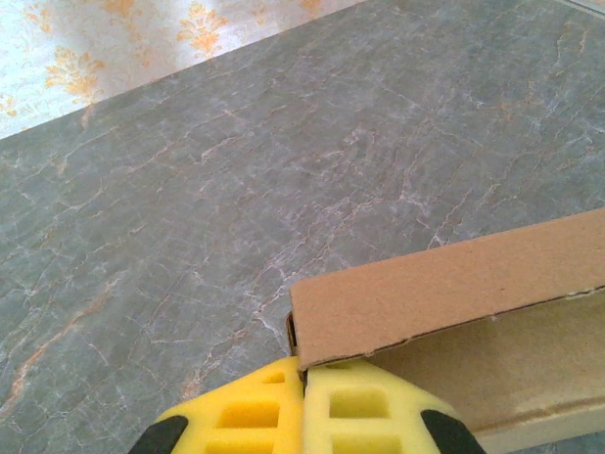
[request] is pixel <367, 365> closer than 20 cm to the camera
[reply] yep
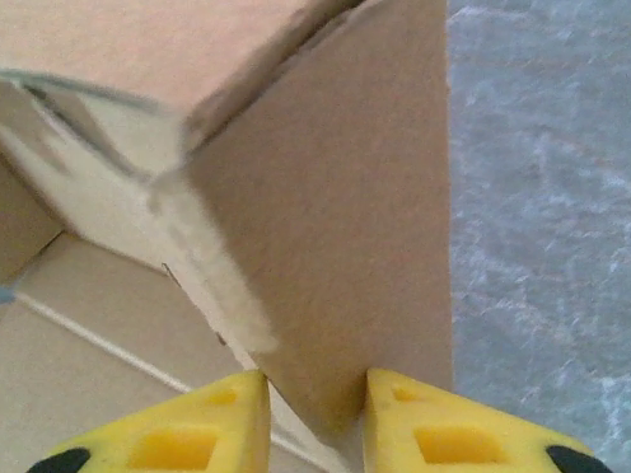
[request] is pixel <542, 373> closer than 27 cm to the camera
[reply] yep
